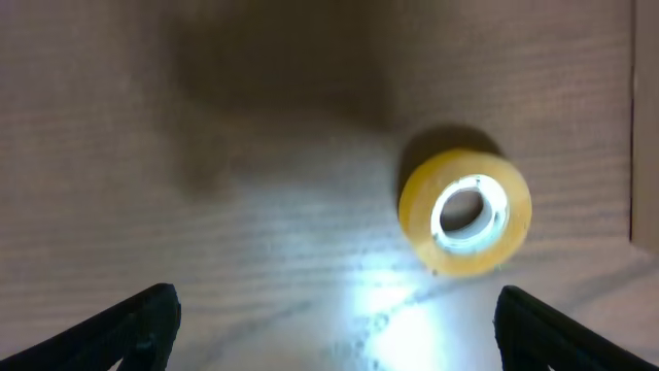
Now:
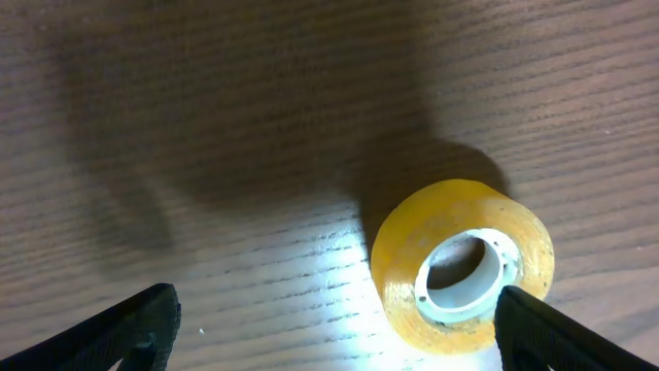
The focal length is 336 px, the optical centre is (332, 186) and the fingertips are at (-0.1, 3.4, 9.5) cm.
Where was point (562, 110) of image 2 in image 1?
[544, 108]
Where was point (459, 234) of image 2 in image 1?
[465, 179]
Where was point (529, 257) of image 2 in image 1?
[513, 203]
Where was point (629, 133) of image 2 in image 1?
[591, 129]
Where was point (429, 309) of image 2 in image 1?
[441, 236]
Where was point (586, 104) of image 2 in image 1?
[561, 105]
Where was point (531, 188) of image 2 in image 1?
[519, 162]
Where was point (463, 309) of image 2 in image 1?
[466, 240]
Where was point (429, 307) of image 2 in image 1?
[441, 234]
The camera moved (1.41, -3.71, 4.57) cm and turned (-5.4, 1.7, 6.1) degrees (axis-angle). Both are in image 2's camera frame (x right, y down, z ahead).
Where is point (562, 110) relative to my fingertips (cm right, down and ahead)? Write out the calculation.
Match in image 1: (544, 108)
Lens distortion: small
Corrected for the turn = (544, 108) rotated by (5.4, -1.7, -6.1) degrees = (525, 53)
Parallax in y = 53 - 110 = -57 px
Pixels from centre = 53 - 186 = -133 px
Depth = (focal length * move down - pixels from centre * move ahead) / parallax = (336 * (-3.71) - (-133) * 4.57) / (-57) = (-1246.56 - (-607.81)) / (-57) = -638.75 / (-57) = 11.2 cm
Right of the camera ≈ 7.8 cm
Down from the camera ≈ -2.6 cm
Offset = (right, down, depth) - fingertips = (7.8, -2.6, 11.2) - (-0.1, 3.4, 9.5) = (7.9, -6.0, 1.7) cm
Between the fingers? no
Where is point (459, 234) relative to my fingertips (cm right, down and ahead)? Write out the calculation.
Match in image 1: (465, 179)
Lens distortion: small
Corrected for the turn = (465, 179) rotated by (5.4, -1.7, -6.1) degrees = (451, 134)
Parallax in y = 134 - 234 = -100 px
Pixels from centre = 134 - 186 = -52 px
Depth = (focal length * move down - pixels from centre * move ahead) / parallax = (336 * (-3.71) - (-52) * 4.57) / (-100) = (-1246.56 - (-237.64)) / (-100) = -1008.92 / (-100) = 10.1 cm
Right of the camera = (x - centre x) * depth / focal length = (459 - 332) * 10.1 / 336 = 3.8 cm
Down from the camera = (y - centre y) * depth / focal length = (234 - 186) * 10.1 / 336 = 1.4 cm
Offset = (right, down, depth) - fingertips = (3.8, 1.4, 10.1) - (-0.1, 3.4, 9.5) = (3.9, -2.0, 0.6) cm
Between the fingers? maybe
